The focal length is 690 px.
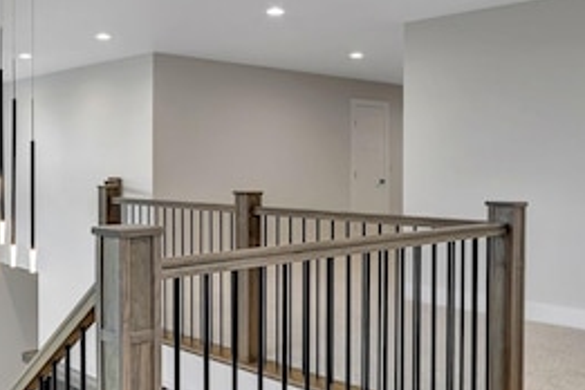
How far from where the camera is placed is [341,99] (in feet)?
28.9

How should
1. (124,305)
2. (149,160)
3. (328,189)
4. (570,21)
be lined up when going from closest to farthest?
(124,305) < (570,21) < (149,160) < (328,189)

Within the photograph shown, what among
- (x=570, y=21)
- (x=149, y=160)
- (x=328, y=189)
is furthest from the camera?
(x=328, y=189)

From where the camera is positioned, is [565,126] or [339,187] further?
[339,187]

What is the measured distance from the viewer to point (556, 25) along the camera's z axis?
5.07 m

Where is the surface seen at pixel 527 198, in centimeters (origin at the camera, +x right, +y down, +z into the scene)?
(172, 2, 527)

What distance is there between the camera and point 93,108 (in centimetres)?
763

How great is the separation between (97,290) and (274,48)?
17.3ft

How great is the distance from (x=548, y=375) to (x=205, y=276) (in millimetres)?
2796

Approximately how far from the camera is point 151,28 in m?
5.77

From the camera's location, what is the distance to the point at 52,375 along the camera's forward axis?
6.78ft

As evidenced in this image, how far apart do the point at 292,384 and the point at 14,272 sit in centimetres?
721

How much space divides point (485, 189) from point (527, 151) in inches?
17.0

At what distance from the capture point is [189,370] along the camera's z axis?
505 centimetres

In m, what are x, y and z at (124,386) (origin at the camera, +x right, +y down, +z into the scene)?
(-0.44, 0.49, 1.74)

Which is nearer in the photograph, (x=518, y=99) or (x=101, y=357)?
(x=101, y=357)

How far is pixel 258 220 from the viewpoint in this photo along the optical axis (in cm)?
461

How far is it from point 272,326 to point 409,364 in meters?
2.25

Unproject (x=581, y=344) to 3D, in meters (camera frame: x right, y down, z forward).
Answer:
(1.88, 0.98, 4.74)

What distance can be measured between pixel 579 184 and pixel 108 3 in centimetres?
361

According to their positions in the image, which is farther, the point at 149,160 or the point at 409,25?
the point at 149,160

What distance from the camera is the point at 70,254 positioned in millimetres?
7869

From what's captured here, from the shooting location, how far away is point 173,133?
7020mm
